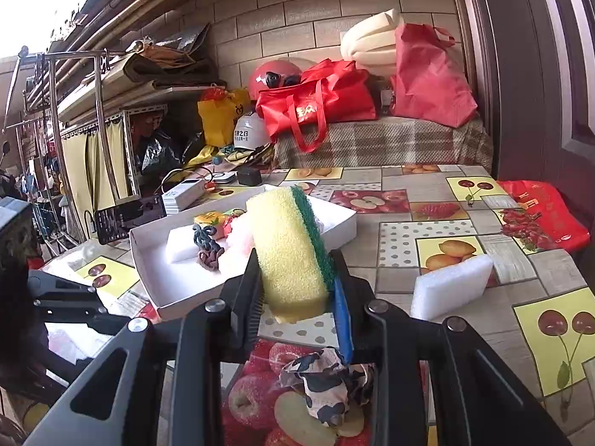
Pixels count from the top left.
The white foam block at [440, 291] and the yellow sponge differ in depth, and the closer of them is the yellow sponge.
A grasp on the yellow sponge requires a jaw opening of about 0.023 meters.
